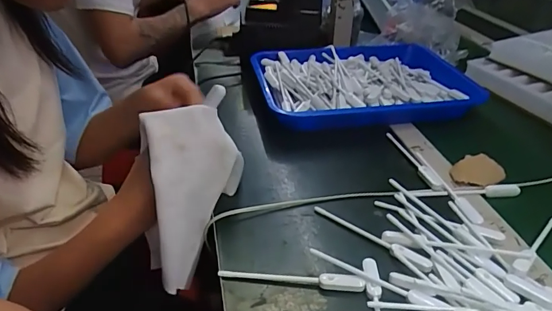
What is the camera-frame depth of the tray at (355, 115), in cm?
74.1
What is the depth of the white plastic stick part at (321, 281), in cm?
40.5
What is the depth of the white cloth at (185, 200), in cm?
44.3
